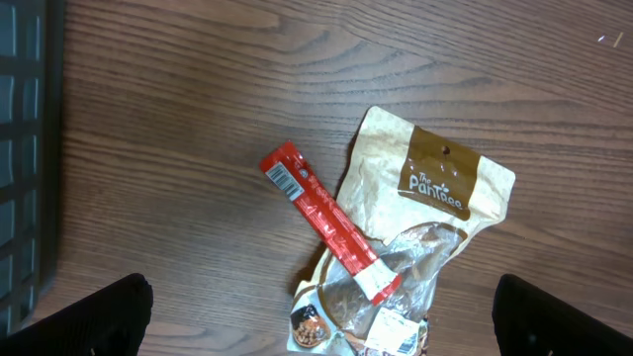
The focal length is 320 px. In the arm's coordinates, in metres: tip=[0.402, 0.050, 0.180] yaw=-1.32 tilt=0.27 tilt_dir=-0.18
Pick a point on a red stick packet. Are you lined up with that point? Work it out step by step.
Red stick packet: at (284, 166)
Going straight down, the gripper lands at: (292, 175)
Gap right in the image ~ -0.007 m
Gap up in the image ~ 0.008 m
Image right, in the arm's axes = (cos(yaw), sin(yaw)) = (cos(-1.32), sin(-1.32)) = (0.248, -0.969)
Image up, in the arm's axes = (-sin(yaw), cos(yaw)) = (0.969, 0.248)
Move = gap right * image right + gap up * image up = -0.007 * (0.248, -0.969) + 0.008 * (0.969, 0.248) = (0.006, 0.009) m
Target = tip + move = (0.402, 0.050) + (0.006, 0.009) = (0.408, 0.059) m
Distance to move = sqrt(0.006**2 + 0.009**2) = 0.011 m
Lined up (within 0.02 m)? 0.011 < 0.02, so yes
